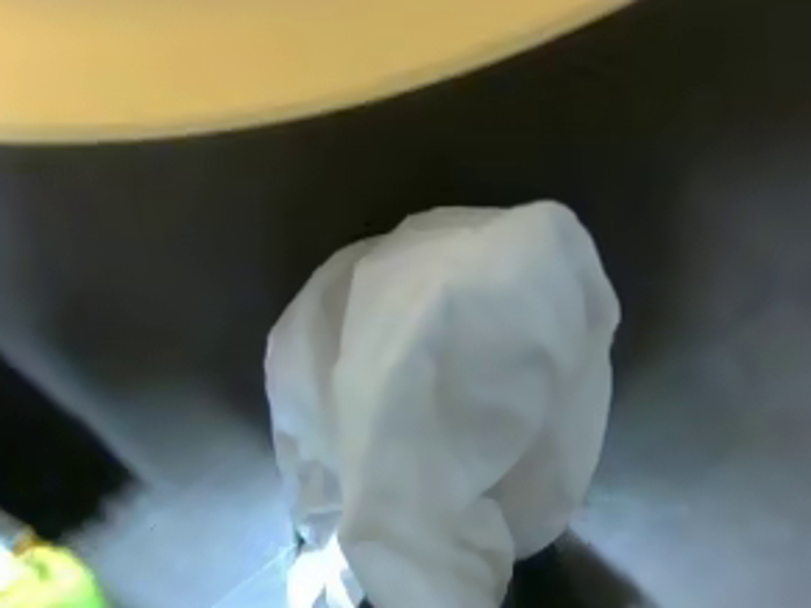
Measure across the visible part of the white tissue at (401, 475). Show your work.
Real span ~ 3.1 cm
Endpoints: (282, 475), (589, 475)
Apparent span = 589 - 282 = 307 px
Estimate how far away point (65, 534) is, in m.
0.101
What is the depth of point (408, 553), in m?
0.072
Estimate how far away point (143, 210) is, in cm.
9.0
